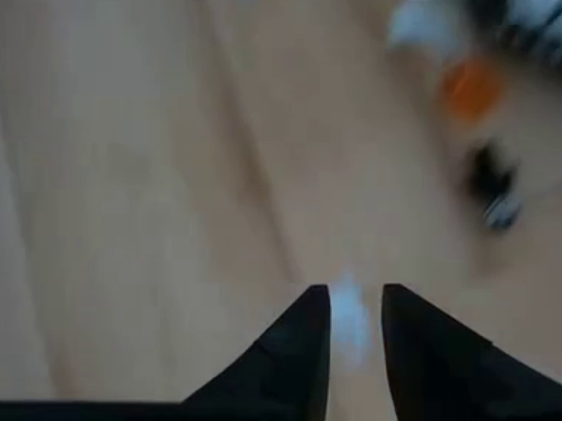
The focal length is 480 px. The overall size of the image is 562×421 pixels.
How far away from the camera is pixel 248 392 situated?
6.0cm

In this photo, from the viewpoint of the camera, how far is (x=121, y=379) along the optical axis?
0.745ft

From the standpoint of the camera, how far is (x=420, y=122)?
19.9cm

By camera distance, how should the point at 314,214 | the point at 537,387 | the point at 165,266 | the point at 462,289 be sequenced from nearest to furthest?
the point at 537,387 < the point at 462,289 < the point at 314,214 < the point at 165,266

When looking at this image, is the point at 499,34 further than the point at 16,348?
No

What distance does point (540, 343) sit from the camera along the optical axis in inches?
6.71

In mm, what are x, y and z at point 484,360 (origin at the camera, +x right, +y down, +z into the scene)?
(30, 22, 67)

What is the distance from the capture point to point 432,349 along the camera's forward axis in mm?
71

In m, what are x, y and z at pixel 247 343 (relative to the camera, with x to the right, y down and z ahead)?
(-0.014, 0.058, 0.209)

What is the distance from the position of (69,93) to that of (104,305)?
0.117 m

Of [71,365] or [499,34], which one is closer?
[499,34]

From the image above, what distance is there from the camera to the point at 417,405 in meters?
0.078

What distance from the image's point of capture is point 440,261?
18.8 cm

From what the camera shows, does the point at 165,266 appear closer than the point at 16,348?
Yes

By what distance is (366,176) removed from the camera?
0.203 metres

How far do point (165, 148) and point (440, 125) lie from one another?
0.131 m

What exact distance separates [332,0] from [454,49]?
62mm

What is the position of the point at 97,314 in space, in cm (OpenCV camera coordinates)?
(-8.9, 5.1, 23.7)

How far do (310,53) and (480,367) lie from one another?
184mm

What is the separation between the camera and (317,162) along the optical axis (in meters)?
0.212

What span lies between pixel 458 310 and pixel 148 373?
5.54 inches

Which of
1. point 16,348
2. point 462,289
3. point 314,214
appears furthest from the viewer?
point 16,348

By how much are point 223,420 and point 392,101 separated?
0.617 feet
